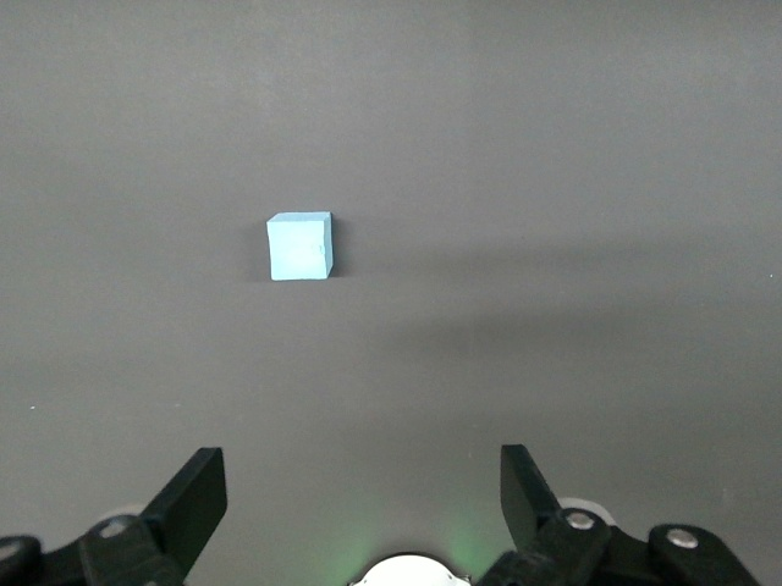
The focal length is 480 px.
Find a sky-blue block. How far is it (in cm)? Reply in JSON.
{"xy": [299, 235], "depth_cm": 48.2}
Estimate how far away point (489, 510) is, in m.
0.660
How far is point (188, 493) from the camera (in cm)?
12.4
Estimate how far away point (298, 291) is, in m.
0.560
